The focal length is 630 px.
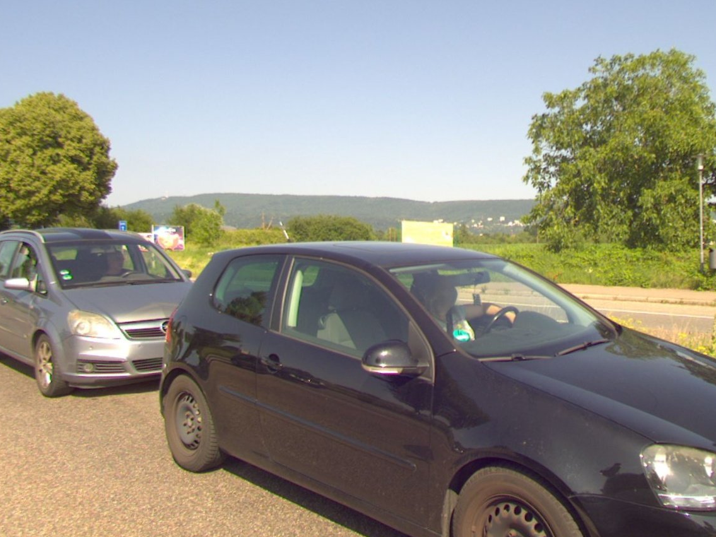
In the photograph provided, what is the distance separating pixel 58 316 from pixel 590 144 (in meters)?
26.5

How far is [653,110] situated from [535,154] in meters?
5.83

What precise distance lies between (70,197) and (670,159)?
5840 cm

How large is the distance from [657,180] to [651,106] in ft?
10.5

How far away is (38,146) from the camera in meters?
66.4

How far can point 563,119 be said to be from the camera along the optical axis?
30267mm

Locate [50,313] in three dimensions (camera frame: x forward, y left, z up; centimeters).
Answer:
(645, 289, -40)

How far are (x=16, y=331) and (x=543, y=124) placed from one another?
2758cm

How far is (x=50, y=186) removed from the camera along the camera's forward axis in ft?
211

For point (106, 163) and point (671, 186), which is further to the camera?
point (106, 163)

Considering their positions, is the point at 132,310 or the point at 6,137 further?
the point at 6,137

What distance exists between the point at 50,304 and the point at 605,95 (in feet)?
85.0

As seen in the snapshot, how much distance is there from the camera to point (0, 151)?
63.6 m

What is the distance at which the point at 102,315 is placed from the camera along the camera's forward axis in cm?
626

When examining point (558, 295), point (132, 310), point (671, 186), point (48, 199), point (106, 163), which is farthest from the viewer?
point (106, 163)

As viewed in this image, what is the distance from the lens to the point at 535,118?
3178 cm

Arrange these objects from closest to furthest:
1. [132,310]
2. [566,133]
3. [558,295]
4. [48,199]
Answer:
[558,295] < [132,310] < [566,133] < [48,199]

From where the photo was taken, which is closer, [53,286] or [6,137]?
[53,286]

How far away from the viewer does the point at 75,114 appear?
69.1m

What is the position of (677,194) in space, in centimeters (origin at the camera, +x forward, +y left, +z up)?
(2497, -1347, 298)

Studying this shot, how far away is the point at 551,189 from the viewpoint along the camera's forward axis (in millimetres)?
30499

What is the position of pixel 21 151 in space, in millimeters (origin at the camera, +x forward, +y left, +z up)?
(63318, 31429, 10890)

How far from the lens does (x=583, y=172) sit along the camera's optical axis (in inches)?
1040
